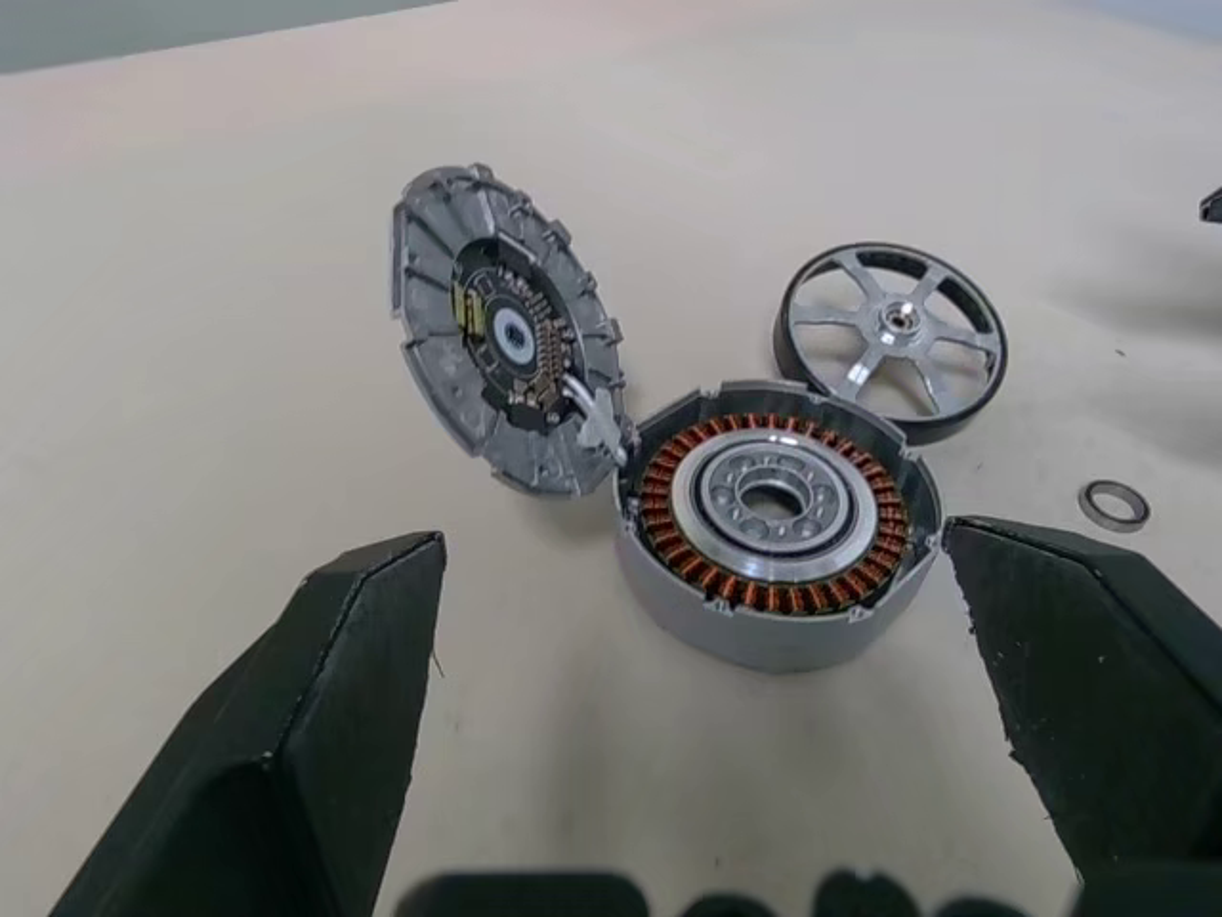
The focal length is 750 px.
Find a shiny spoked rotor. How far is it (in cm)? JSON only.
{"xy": [898, 325], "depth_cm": 26.2}
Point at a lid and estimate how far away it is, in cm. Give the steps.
Pixel: (510, 344)
Edge pixels: (424, 175), (589, 492)
Size in the image = sqrt((589 - 424)^2 + (492 - 175)^2) = 357 px
Physical size ≈ 8.8 cm
Distance from the camera = focal length * physical size / size in the image = 750 * 8.8 / 357 = 18.5 cm
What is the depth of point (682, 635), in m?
0.201
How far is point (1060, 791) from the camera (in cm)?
7.8
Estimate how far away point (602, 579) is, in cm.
21.6
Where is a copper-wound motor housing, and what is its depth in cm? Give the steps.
Pixel: (791, 593)
Edge pixels: (633, 454), (913, 594)
Size in the image = sqrt((913 - 633)^2 + (594 - 454)^2) = 313 px
Physical size ≈ 8.6 cm
Distance from the camera = focal length * physical size / size in the image = 750 * 8.6 / 313 = 20.6 cm
